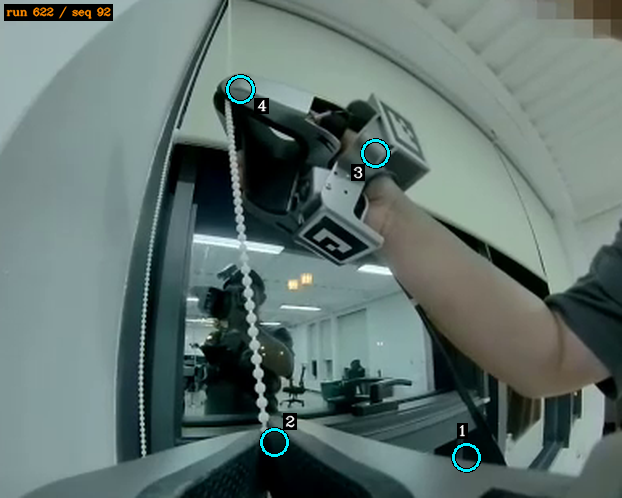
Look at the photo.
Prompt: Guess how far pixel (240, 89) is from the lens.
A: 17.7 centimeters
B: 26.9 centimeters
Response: A

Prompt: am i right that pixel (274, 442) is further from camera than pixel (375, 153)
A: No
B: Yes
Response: A

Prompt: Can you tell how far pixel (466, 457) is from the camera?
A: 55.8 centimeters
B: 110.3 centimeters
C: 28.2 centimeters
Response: A

